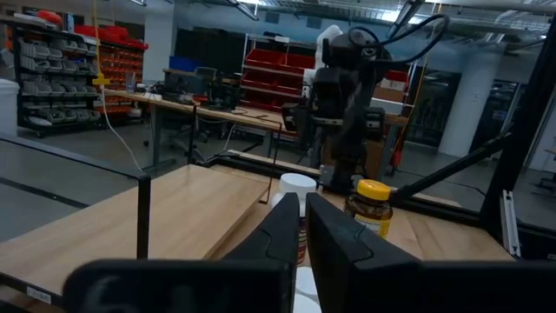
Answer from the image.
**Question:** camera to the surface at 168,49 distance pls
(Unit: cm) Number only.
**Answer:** 463.7

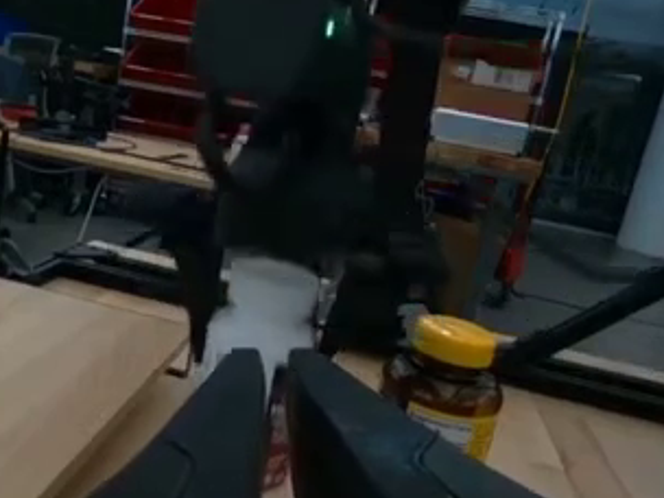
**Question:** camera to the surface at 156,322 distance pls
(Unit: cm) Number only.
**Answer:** 59.0

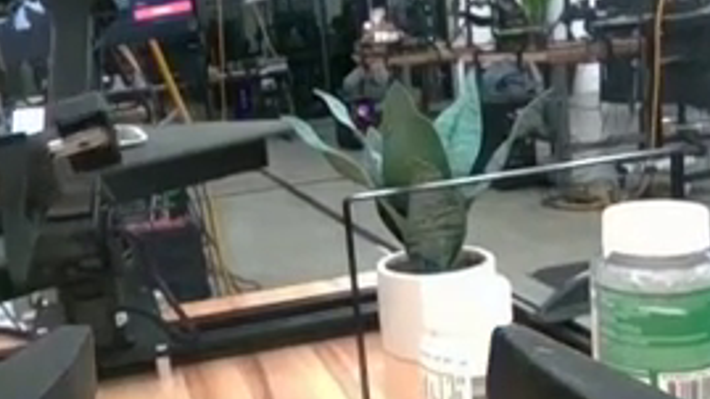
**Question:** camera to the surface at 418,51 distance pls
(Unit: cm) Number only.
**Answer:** 523.7

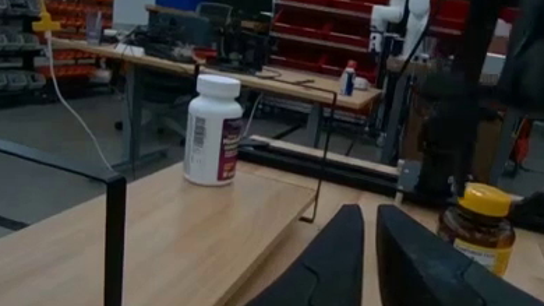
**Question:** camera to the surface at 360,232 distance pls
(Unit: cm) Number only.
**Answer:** 8.8

